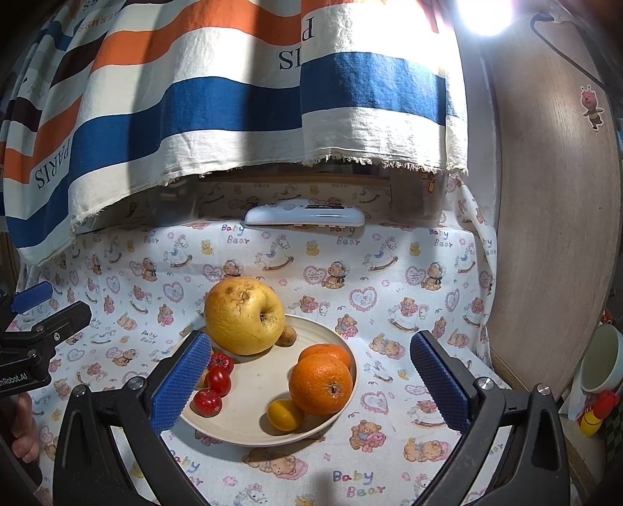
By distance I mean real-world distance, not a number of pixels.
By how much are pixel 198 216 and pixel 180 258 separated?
0.303 ft

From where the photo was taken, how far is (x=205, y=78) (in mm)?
177

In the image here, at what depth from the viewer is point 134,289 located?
11.63 inches

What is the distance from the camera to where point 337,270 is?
29.2 centimetres

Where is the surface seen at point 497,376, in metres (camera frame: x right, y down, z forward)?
(0.237, 0.144, 0.209)

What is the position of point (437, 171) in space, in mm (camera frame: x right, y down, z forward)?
(130, -94, 209)

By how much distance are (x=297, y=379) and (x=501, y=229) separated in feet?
1.047

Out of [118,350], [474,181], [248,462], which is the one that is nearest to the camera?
[248,462]

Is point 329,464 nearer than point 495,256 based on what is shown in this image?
Yes

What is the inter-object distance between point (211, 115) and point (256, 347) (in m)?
0.247

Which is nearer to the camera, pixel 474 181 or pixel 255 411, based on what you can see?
pixel 255 411

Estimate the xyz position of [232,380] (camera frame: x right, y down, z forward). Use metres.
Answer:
(-0.080, 0.120, 0.213)

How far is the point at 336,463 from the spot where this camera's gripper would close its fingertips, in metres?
0.118

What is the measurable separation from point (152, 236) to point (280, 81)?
27.5 centimetres

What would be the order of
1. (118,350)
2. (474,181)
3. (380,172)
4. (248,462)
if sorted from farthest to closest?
(380,172), (474,181), (118,350), (248,462)

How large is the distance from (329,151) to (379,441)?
259mm

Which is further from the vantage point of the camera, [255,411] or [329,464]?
[255,411]

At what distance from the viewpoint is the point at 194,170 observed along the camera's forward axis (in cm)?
20.8

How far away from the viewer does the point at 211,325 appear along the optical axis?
8.85 inches

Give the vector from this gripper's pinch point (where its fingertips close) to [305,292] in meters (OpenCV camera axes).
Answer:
(-0.008, 0.001, 0.172)

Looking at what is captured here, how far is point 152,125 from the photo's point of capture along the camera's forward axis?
204mm

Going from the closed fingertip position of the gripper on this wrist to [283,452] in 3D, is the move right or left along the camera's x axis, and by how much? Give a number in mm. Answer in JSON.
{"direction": "left", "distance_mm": 23}

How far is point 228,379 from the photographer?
0.198 metres

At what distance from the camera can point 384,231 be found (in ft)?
0.914

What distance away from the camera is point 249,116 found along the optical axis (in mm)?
248

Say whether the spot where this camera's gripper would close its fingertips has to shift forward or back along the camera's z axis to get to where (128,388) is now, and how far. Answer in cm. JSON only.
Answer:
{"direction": "back", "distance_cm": 7.4}

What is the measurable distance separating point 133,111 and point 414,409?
47.0 centimetres
